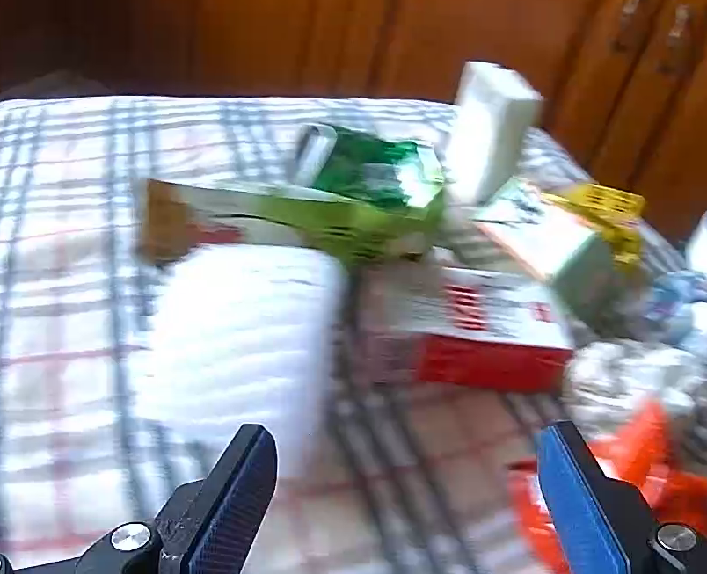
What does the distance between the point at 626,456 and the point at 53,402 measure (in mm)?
212

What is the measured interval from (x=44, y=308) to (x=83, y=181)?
10.0 centimetres

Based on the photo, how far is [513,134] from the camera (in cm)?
30.9

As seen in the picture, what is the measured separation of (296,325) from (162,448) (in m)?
0.07

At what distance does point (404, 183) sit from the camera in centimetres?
29.5

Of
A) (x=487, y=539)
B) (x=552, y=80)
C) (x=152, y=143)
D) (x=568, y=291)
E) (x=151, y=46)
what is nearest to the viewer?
(x=487, y=539)

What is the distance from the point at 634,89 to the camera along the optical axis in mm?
663

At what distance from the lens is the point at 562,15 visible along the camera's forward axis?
0.66 m

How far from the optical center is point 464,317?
0.725 feet

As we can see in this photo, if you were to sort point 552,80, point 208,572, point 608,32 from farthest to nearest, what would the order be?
point 552,80 → point 608,32 → point 208,572

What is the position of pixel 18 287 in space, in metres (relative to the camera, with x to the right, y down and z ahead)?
(-0.154, -0.001, 0.216)

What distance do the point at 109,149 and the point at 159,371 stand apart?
205mm

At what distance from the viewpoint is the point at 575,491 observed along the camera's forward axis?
88 mm

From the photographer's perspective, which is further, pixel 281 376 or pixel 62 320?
pixel 62 320

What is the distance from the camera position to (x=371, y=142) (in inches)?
11.95

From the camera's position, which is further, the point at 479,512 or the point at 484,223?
the point at 484,223

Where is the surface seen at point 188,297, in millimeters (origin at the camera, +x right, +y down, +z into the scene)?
(-51, 3, 164)

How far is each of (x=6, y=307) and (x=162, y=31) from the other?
1068 mm

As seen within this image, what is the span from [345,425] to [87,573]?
14.5cm

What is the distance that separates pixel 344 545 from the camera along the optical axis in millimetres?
168

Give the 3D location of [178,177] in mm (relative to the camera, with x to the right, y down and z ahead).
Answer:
(-102, -63, 301)

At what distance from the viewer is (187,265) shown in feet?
0.57

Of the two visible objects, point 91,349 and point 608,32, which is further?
point 608,32
